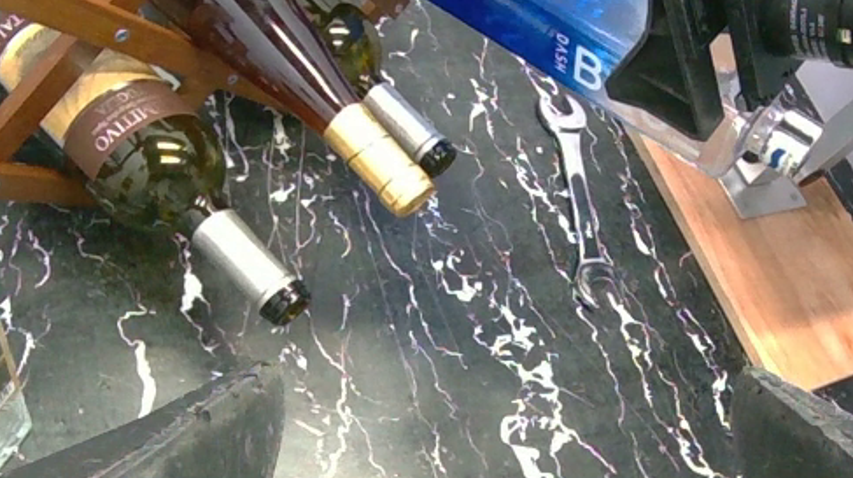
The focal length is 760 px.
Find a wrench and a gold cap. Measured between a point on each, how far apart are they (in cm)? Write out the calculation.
Wrench: pixel (564, 121), depth ~ 70.3 cm
Gold cap: pixel (358, 135), depth ~ 41.2 cm
Offset in the image plane ~ 15.0 cm
Depth offset = 70.3 - 41.2 = 29.1 cm
Distance = sqrt(offset in the image plane**2 + depth offset**2) = sqrt(15.0**2 + 29.1**2) = 32.7 cm
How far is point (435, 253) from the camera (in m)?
0.579
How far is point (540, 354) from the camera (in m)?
0.572
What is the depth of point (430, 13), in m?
0.709
